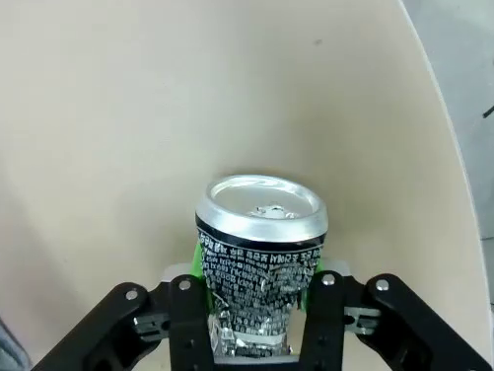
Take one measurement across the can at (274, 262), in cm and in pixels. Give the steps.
Physical span ≈ 3.9 cm
Endpoints: (203, 272), (319, 257)
Span in the image = √((319 − 203)² + (272 − 257)²) = 117 px
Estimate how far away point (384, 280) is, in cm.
10.2
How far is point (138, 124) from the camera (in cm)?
16.6
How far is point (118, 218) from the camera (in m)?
0.17
